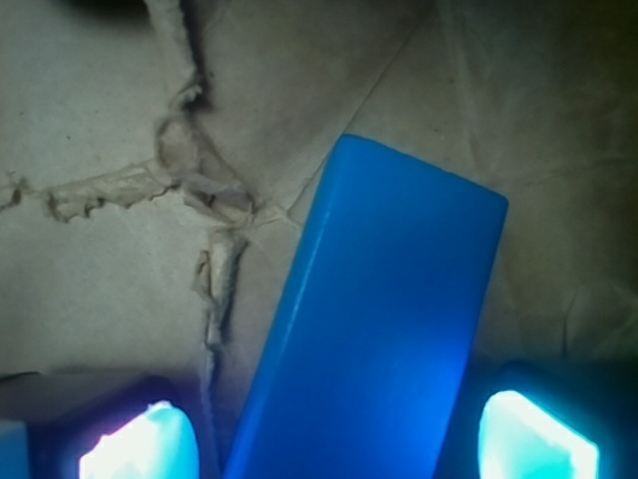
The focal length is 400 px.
In this image, the depth of the blue block seen at column 363, row 357 is roughly 2.8 inches.
From the blue block seen at column 363, row 357 to pixel column 378, row 109 it is 2.2 inches.
Pixel column 52, row 266 sits 3.2 inches from the camera.
Straight-line distance, pixel column 191, row 377 to pixel column 452, row 323: 2.2 inches.
The range from the camera to pixel column 246, row 128 is 3.5 inches.
The distance of pixel column 113, row 6 from pixel column 580, row 203 is about 4.7 inches.
Of pixel column 580, row 203 and pixel column 452, row 323, the one with the larger depth is pixel column 580, row 203.
